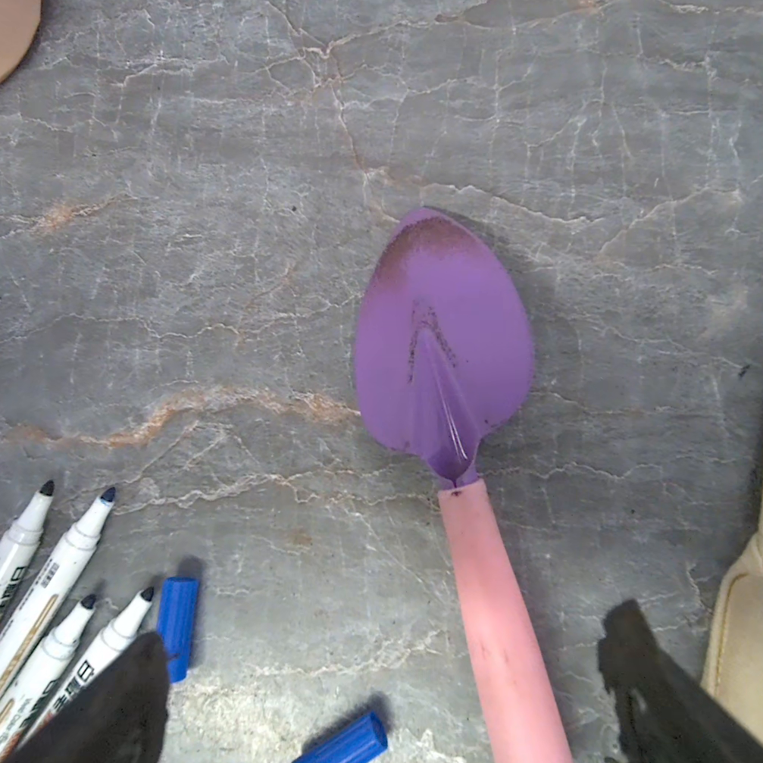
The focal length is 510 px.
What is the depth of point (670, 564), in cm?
18.5
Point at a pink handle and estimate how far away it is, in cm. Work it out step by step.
Pixel: (530, 754)
Endpoints: (473, 666), (539, 650)
Size in pixels = √((539 - 473)² + (666 - 650)²) = 68 px
True size ≈ 2.2 cm
Depth = focal length · true size / size in pixels = 510 · 2.2 / 68 = 16.5 cm
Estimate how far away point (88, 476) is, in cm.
22.4
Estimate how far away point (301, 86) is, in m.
0.25
